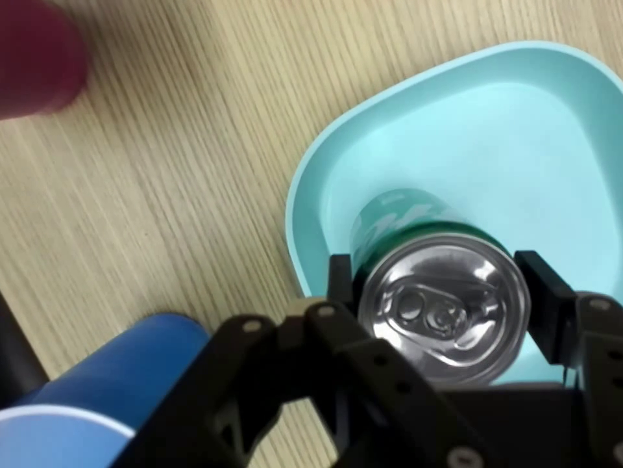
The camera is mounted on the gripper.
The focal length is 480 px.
How far is pixel [479, 247] away from the turquoise plate seen at [505, 149]? Report lengths in mm. Leave out the unit.
131
What's the straight distance from pixel [545, 345] over to pixel [548, 316]? Report lengths in mm. Leave out the unit.
9
What's nearer the camera in this picture, pixel [479, 247] or the turquoise plate seen at [505, 149]?
pixel [479, 247]
So how far away from us is pixel [548, 316] in this picture? Report lengths in mm. Leave out the unit.
135
